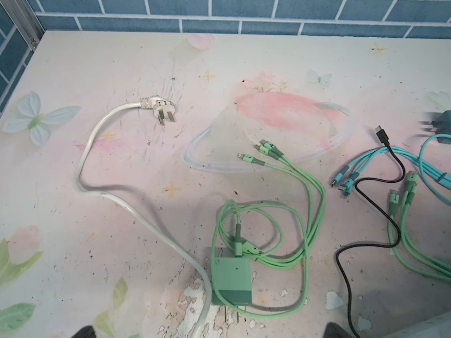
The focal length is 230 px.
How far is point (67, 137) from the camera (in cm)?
35.5
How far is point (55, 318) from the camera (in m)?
0.251
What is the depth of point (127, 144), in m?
0.347
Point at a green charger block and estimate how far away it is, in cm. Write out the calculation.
Pixel: (231, 269)
Opposite edges: (212, 282), (251, 280)
Span in pixels = √((251 − 212)² + (282 − 280)²) = 39 px
Real span ≈ 4.1 cm
Distance = focal length × real span / span in pixels = 230 × 4.1 / 39 = 24.2 cm
